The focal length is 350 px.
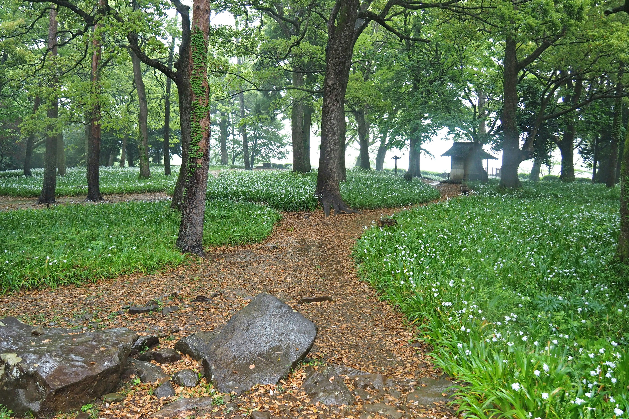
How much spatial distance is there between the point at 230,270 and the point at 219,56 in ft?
46.1

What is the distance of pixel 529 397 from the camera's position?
2893 mm

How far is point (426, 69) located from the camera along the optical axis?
67.4 feet

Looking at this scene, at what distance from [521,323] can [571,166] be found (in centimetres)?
2739

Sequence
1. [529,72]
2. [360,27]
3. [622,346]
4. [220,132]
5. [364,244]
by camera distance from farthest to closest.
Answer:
[220,132], [529,72], [360,27], [364,244], [622,346]

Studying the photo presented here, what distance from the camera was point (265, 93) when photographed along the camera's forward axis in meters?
28.6

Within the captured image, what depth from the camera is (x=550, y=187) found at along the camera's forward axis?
64.9 ft

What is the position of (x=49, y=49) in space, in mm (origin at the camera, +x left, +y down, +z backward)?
(8953, -5428, -11727)

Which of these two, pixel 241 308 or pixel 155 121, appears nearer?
pixel 241 308

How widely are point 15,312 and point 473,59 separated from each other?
25032 millimetres

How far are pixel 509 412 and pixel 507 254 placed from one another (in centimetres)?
473

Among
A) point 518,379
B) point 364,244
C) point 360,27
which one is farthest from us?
point 360,27

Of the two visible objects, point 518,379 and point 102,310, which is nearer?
point 518,379

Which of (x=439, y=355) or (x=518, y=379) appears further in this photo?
(x=439, y=355)

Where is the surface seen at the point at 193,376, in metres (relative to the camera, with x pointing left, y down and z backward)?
(1.32, 1.82, -3.78)

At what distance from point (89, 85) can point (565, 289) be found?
48.1 ft

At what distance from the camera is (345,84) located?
42.1 ft

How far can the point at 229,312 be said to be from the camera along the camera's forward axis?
17.9ft

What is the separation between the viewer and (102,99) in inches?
479

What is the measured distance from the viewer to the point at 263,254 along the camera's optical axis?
8.59m

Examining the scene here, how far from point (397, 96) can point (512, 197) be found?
429 inches

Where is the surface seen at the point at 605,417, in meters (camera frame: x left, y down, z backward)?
(-2.26, 1.62, -2.70)

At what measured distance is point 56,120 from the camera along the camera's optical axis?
516 inches
